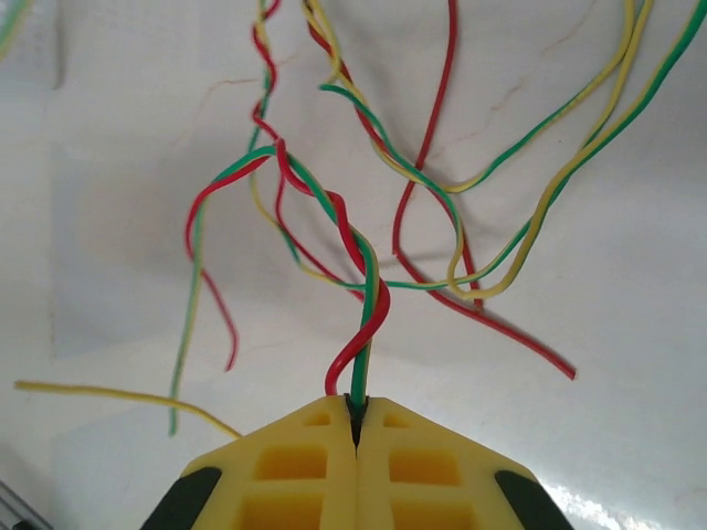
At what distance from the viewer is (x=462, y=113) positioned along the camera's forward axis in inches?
7.64

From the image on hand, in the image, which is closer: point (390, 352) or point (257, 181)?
point (390, 352)

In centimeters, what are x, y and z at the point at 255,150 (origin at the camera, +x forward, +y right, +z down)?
(23.6, -5.2, -6.2)

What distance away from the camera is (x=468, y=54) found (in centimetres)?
19.1

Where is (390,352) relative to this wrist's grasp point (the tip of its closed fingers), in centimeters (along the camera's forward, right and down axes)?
(12.6, 1.9, 1.1)

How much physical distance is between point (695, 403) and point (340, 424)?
15.1 cm

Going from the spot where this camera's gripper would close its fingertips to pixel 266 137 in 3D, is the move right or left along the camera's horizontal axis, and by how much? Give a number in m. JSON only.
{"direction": "left", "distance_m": 0.051}

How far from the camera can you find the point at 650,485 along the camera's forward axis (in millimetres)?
165

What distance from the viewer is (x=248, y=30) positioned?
0.256 meters

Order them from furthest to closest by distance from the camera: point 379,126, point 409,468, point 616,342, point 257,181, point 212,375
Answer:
point 212,375 → point 257,181 → point 379,126 → point 616,342 → point 409,468

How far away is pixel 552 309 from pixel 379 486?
14.4 cm

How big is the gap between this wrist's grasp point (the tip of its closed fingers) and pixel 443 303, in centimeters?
11.7

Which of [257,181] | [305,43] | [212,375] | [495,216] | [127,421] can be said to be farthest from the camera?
[127,421]

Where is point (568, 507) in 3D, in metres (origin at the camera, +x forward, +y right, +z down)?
(0.181, 0.091, 0.102)

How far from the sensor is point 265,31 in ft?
0.818

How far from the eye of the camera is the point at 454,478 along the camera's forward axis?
0.066m

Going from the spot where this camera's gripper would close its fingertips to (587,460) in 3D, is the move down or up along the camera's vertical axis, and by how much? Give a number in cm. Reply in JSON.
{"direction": "down", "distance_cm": 4.7}

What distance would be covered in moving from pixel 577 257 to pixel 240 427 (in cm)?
22.3

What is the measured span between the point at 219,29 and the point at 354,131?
4.85 inches

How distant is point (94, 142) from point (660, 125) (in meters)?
0.376

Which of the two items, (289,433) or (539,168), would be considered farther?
(539,168)

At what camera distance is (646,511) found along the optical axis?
16.6 cm

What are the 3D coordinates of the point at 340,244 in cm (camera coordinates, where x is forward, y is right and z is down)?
(23.2, -0.6, -1.1)

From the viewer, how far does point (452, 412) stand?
20.5cm

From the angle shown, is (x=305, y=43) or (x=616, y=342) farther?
(x=305, y=43)

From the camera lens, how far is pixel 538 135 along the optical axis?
17.8 cm

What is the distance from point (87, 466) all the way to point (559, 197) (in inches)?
17.21
